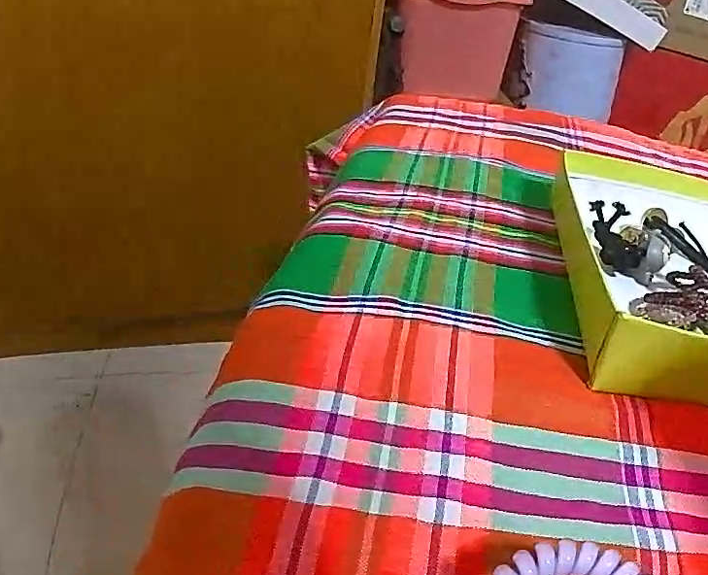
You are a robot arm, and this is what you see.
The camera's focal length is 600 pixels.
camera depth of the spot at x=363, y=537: 0.148 m.
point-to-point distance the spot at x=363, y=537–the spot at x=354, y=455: 0.028 m.
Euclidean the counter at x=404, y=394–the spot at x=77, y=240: 0.770 m.
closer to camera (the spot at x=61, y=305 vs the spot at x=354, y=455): The spot at x=354, y=455.
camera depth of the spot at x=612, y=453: 0.172 m.
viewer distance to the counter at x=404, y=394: 0.191 m.
